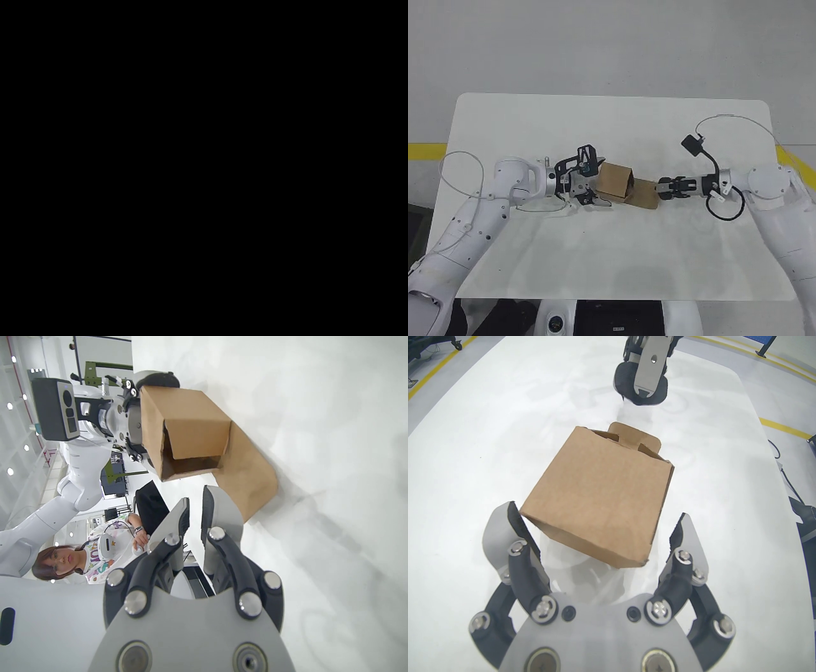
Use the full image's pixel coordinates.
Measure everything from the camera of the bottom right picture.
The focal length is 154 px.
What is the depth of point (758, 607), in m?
0.155
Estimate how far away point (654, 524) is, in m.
0.096
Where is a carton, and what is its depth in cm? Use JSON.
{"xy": [598, 502], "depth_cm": 9.6}
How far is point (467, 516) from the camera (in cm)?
16.2
